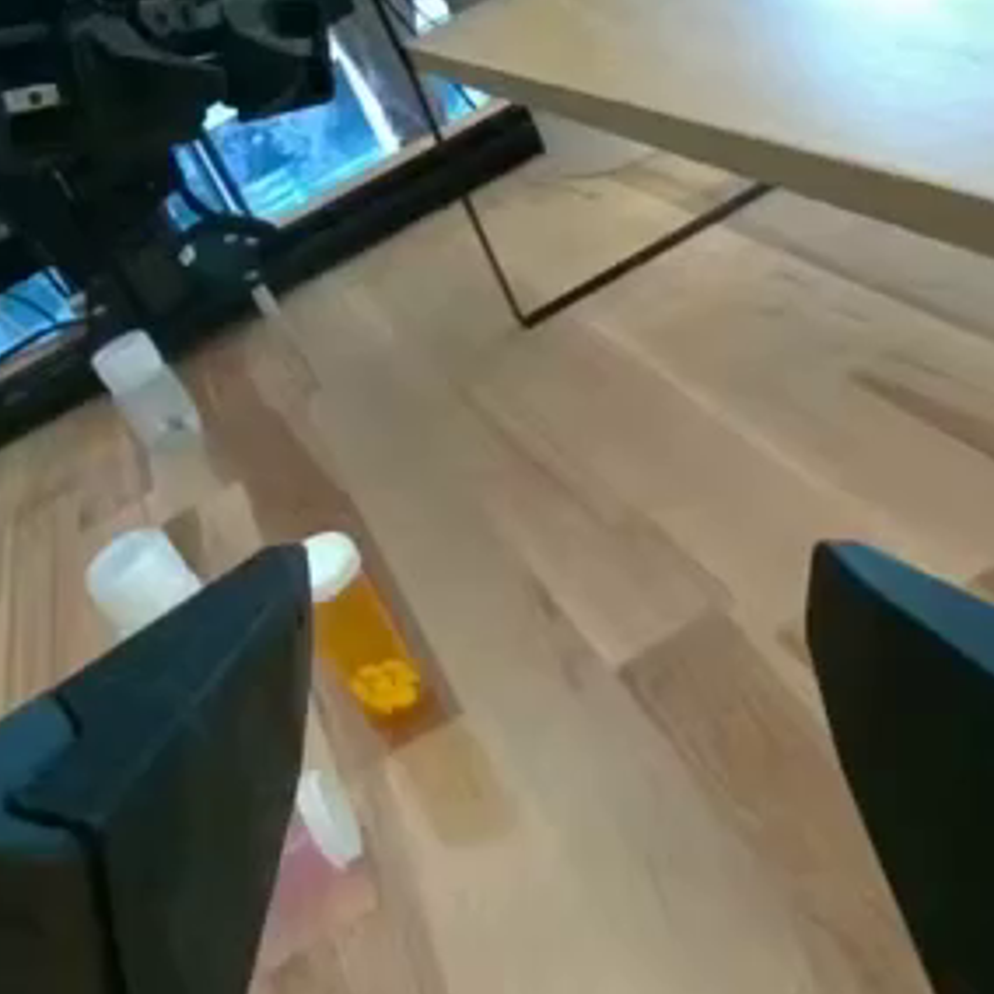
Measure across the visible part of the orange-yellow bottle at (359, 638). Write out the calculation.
Real span ≈ 6.5 cm
Edges: (308, 539), (401, 720)
Span in the image = √((401 - 308)² + (720 - 539)²) = 203 px
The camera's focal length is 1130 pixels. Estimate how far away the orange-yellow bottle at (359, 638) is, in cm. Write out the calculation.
Distance from the camera = focal length · real span / span in the image = 1130 · 6.5 / 203 = 36.2 cm
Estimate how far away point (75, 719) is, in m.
0.070
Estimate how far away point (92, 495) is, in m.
0.607
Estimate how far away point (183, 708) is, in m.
0.071
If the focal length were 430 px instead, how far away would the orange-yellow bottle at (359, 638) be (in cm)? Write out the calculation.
Distance from the camera = focal length · real span / span in the image = 430 · 6.5 / 203 = 13.8 cm
